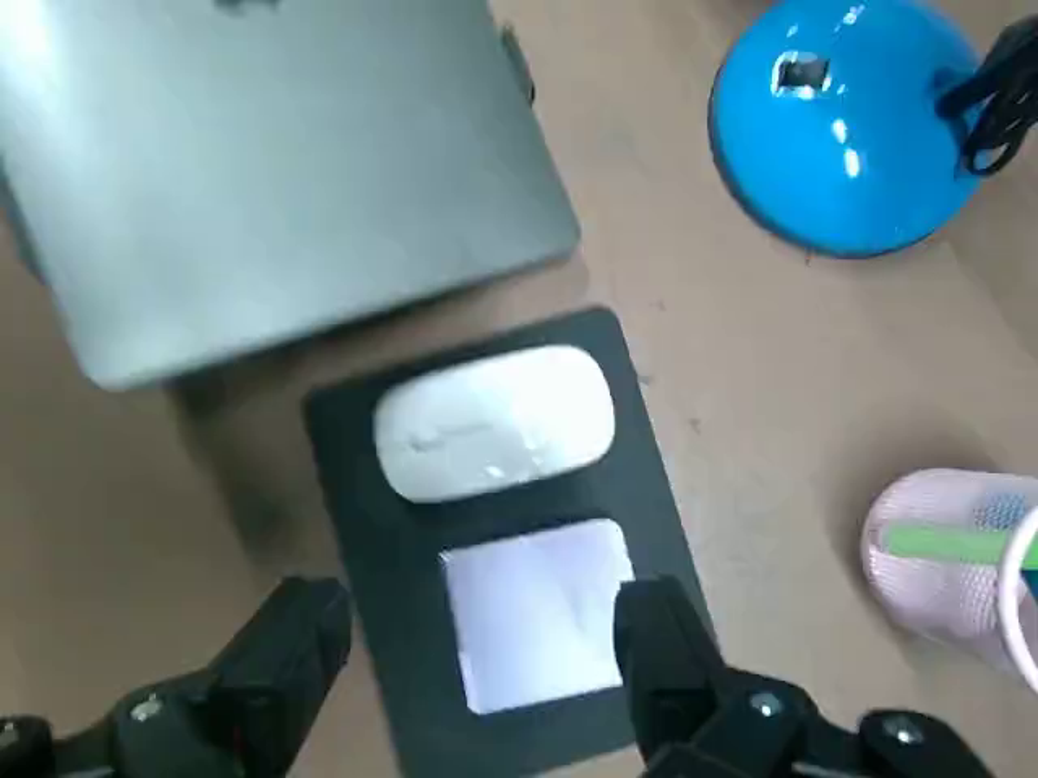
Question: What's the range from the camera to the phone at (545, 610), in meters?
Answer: The camera is 0.287 meters from the phone at (545, 610).

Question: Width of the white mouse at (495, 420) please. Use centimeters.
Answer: The white mouse at (495, 420): about 5.9 centimeters.

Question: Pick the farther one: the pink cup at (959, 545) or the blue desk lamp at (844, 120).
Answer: Probably the blue desk lamp.

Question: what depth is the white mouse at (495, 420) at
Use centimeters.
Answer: Somewhere near 28.5 centimeters.

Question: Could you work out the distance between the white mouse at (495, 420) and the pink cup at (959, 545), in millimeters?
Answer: Somewhere around 193 millimeters.

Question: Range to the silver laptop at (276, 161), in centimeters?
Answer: Roughly 25.5 centimeters from the viewpoint.

